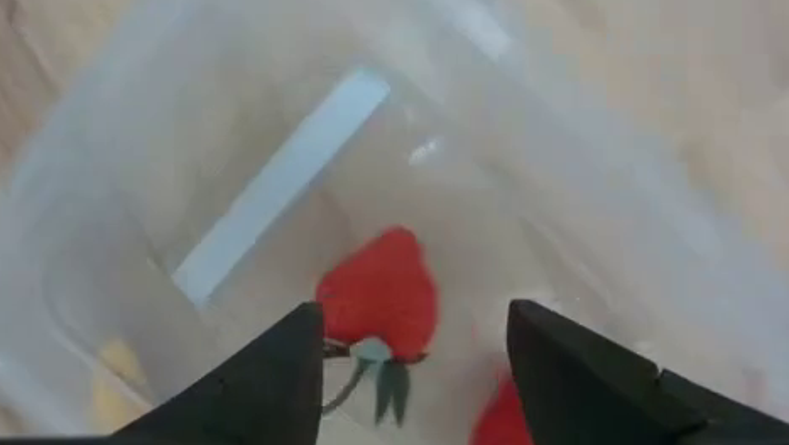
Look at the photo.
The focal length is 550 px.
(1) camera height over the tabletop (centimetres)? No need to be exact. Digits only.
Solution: 16
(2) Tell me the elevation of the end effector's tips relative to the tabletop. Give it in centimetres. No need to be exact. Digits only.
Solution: 5
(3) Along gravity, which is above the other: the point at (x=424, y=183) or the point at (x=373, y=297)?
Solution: point at (x=373, y=297)
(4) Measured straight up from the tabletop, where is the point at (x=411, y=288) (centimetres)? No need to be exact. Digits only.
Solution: 2
